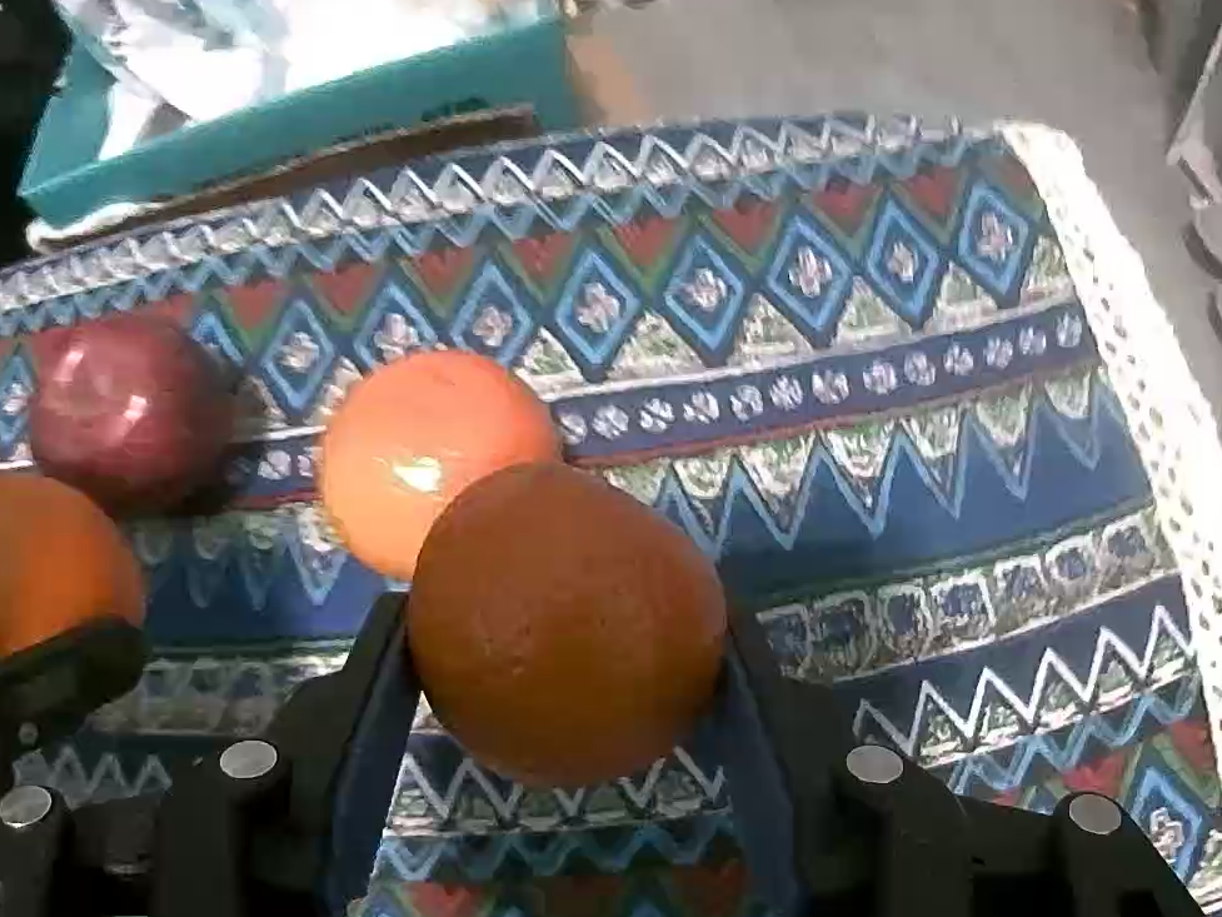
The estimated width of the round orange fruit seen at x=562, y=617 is 4.3 centimetres.
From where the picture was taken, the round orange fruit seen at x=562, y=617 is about 9.1 centimetres away.
